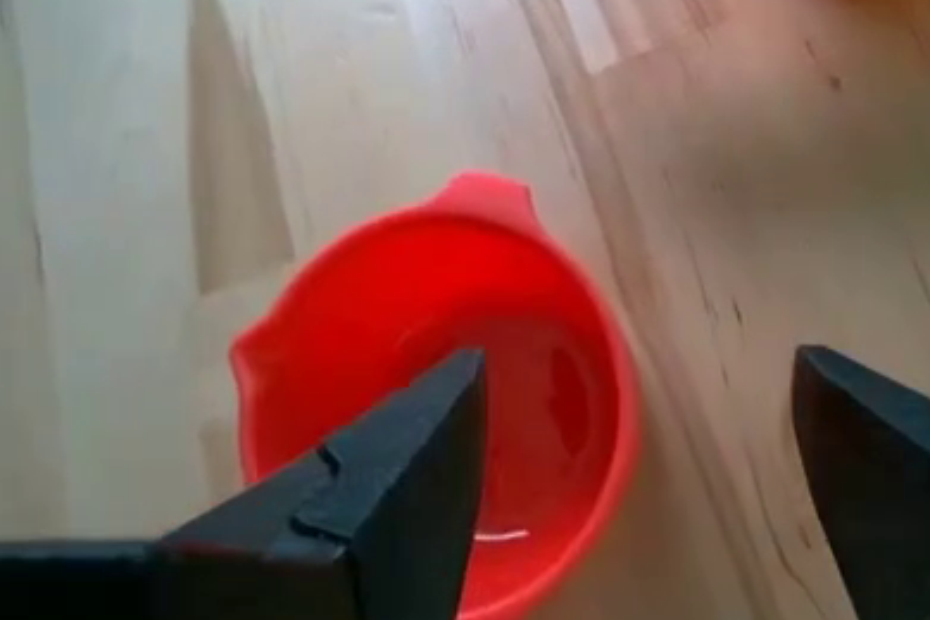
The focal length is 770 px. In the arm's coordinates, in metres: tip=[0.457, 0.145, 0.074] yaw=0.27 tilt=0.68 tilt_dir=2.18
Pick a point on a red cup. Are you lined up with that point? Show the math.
Red cup: at (448, 279)
Spot straight below the gripper: (708, 412)
Error right in the picture ≈ -0.053 m
Error up in the picture ≈ 0.029 m
Picture right, in the arm's axes = (cos(yaw), sin(yaw)) = (cos(0.27), sin(0.27)) = (0.964, 0.267)
Picture up, in the arm's axes = (-sin(yaw), cos(yaw)) = (-0.267, 0.964)
Move = error right × picture right + error up × picture up = -0.053 × (0.964, 0.267) + 0.029 × (-0.267, 0.964) = (-0.059, 0.014) m
Goal = tip + move = (0.457, 0.145) + (-0.059, 0.014) = (0.398, 0.159) m
Distance to move = √((-0.059)² + 0.014²) = 0.061 m
Lined up (within 0.02 m)? 0.061 ≥ 0.02, so no
